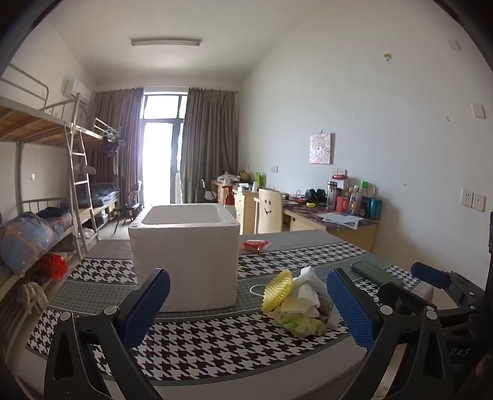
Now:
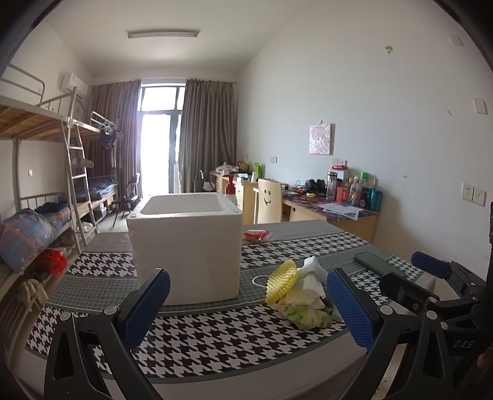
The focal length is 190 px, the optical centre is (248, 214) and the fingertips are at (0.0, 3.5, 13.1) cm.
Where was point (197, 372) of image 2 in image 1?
[194, 376]
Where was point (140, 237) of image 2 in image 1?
[141, 247]
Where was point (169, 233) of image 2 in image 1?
[169, 242]
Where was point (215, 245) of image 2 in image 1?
[212, 255]
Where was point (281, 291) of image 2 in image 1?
[277, 299]
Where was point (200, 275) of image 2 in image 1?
[198, 284]
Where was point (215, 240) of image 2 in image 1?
[212, 250]
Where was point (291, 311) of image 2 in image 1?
[286, 319]
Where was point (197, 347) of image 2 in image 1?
[194, 352]
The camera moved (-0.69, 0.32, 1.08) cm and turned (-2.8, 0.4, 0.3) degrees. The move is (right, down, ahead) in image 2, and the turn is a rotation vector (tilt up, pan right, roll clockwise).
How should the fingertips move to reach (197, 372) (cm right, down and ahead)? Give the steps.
Match in image 1: (194, 376)
Lens distortion: too large to triangulate
Depth by eye: about 16.6 cm
Right of the camera: about -6.1 cm
Down from the camera: about 19.4 cm
From the fingertips = (right, down, depth) - fingertips = (-6.1, 19.4, 16.6) - (0.0, 3.5, 13.1) = (-6.1, 15.9, 3.5) cm
Between the fingers? no
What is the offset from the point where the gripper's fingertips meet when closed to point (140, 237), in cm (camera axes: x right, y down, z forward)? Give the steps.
Match in image 1: (141, 247)
Lens distortion: too large to triangulate
Depth by eye: about 23.0 cm
Right of the camera: about -14.8 cm
Down from the camera: about 3.2 cm
From the fingertips = (right, down, depth) - fingertips = (-14.8, 3.2, 23.0) - (0.0, 3.5, 13.1) = (-14.8, -0.3, 9.9) cm
Between the fingers? no
